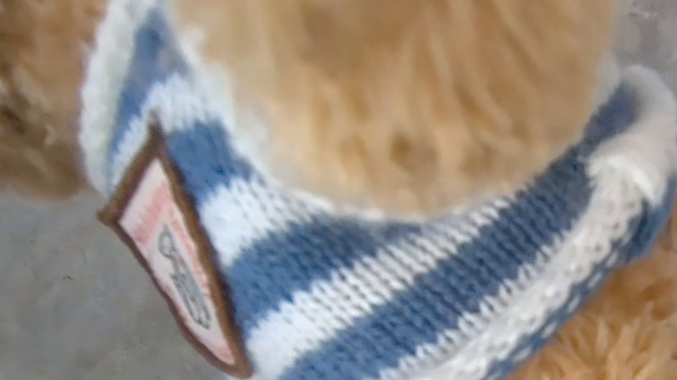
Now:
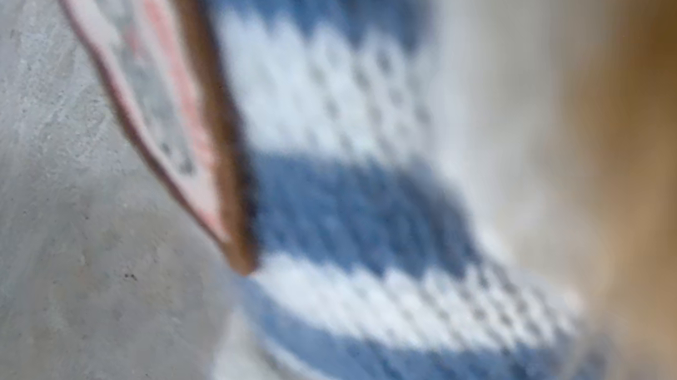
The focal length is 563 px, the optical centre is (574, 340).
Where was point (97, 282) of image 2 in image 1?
[42, 289]
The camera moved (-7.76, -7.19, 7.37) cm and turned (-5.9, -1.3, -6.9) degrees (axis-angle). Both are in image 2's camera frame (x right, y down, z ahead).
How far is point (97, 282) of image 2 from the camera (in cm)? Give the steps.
Same point in image 1: (42, 289)
Lens distortion: small
With the camera's turn undone = (42, 289) rotated by (5.9, 1.3, 6.9) degrees = (69, 168)
Shift in y = 168 - 282 = -114 px
Pixels from centre = 168 - 340 = -172 px
Depth = (focal length × move down - pixels from centre × move ahead) / shift = (563 × (-7.19) - (-172) × 7.37) / (-114) = (-4047.97 - (-1267.64)) / (-114) = -2780.33 / (-114) = 24.4 cm
